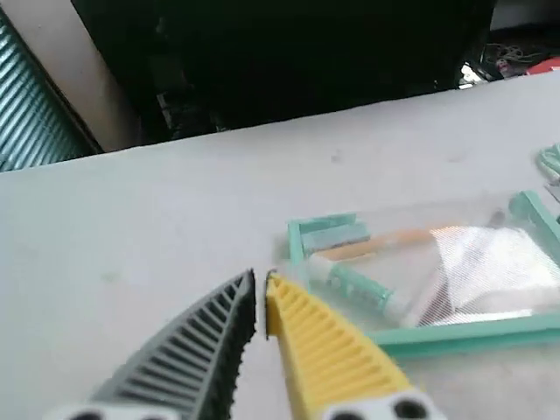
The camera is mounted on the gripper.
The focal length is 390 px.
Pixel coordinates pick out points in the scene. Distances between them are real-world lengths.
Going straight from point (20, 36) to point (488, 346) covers 115.4 cm.
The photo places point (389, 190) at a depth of 37.9 cm.
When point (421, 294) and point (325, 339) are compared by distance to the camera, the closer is point (325, 339).
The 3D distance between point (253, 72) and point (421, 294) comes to 42.2 cm.
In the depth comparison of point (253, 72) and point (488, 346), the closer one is point (488, 346).
